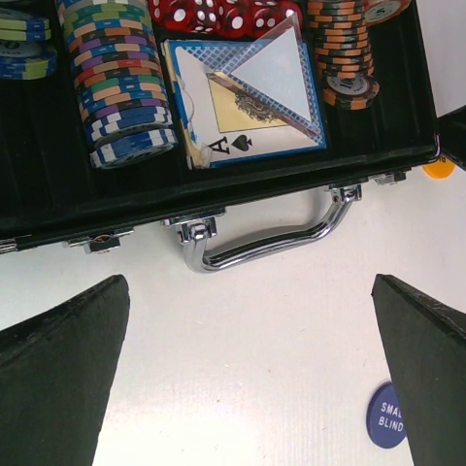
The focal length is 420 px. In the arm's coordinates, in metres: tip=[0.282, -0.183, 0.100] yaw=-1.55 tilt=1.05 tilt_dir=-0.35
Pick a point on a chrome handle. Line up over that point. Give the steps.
Chrome handle: at (206, 261)
Where the gripper would land: (161, 277)
Offset right in the image ≈ 0.026 m
Offset up in the image ≈ 0.008 m
Image right, in the arm's axes = (cos(yaw), sin(yaw)) = (cos(-1.55), sin(-1.55)) = (0.021, -1.000)
Image up, in the arm's axes = (-sin(yaw), cos(yaw)) = (1.000, 0.021)
Move = offset right · image right + offset up · image up = 0.026 · (0.021, -1.000) + 0.008 · (1.000, 0.021) = (0.009, -0.026) m
Goal = tip + move = (0.282, -0.183) + (0.009, -0.026) = (0.291, -0.209) m
Length of the move = √(0.009² + (-0.026)²) = 0.028 m
Lined up before the move (within 0.02 m)? 0.028 ≥ 0.02, so no
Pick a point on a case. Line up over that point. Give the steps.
Case: at (31, 199)
Where the gripper would land: (161, 277)
Offset right in the image ≈ -0.064 m
Offset up in the image ≈ 0.037 m
Image right, in the arm's axes = (cos(yaw), sin(yaw)) = (cos(-1.55), sin(-1.55)) = (0.021, -1.000)
Image up, in the arm's axes = (-sin(yaw), cos(yaw)) = (1.000, 0.021)
Move = offset right · image right + offset up · image up = -0.064 · (0.021, -1.000) + 0.037 · (1.000, 0.021) = (0.036, 0.065) m
Goal = tip + move = (0.282, -0.183) + (0.036, 0.065) = (0.318, -0.118) m
Length of the move = √(0.036² + 0.065²) = 0.074 m
Lined up before the move (within 0.02 m)? 0.074 ≥ 0.02, so no
